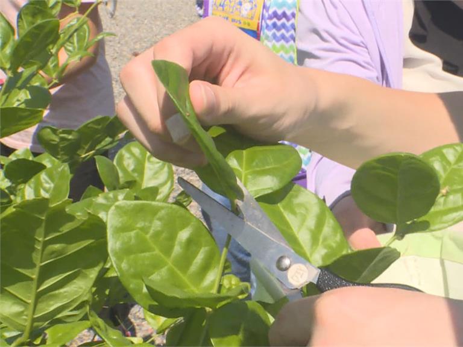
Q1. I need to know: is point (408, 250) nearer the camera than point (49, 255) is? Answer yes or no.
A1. no

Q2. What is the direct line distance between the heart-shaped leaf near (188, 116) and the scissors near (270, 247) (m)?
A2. 0.117

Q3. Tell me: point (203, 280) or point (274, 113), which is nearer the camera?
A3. point (203, 280)

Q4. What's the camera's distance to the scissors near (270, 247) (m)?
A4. 0.603

